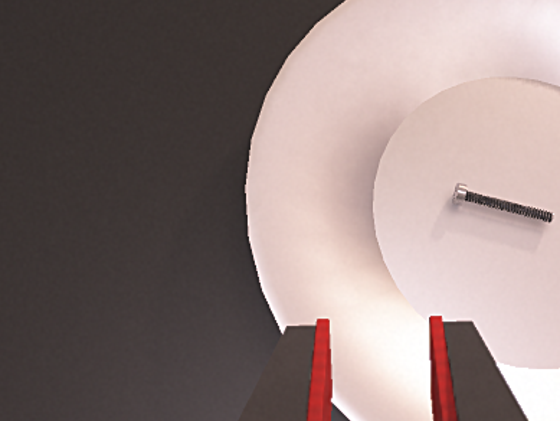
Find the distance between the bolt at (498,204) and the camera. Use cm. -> 22.9 centimetres
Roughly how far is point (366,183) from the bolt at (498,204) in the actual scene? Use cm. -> 3.5 centimetres
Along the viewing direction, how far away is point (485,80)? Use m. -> 0.247 metres
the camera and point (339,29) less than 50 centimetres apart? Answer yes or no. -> Yes
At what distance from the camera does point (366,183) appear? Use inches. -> 9.1 inches
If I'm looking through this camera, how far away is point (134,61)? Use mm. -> 248 millimetres
